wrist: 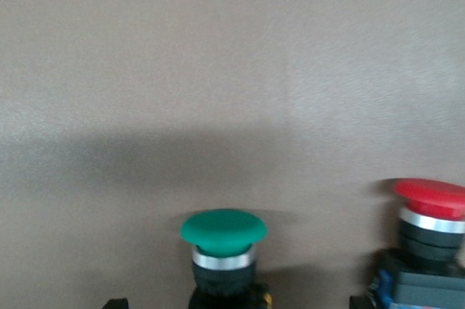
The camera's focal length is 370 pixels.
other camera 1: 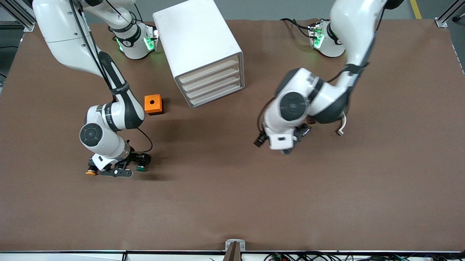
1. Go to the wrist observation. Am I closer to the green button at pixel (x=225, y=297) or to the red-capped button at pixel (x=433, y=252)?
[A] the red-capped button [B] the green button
[B]
